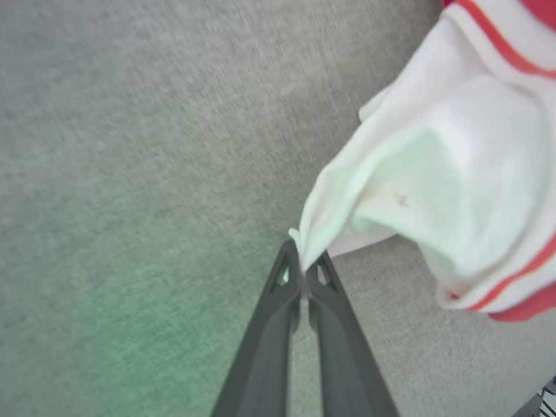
Could you tell me how far apart the spot at (255,277) and the spot at (212,257) really are in centimetres? Number only.
1.6

Tell me the distance from the viewpoint to the spot at (185,105). (Unit: centimetres) Number only.
9.3

Camera-to-spot at (114,374) range in centimetres? Number only.
9.9

Work out how far the spot at (256,92) is from the camera's viewpoint. (Unit: centimetres) Number only.
9.6

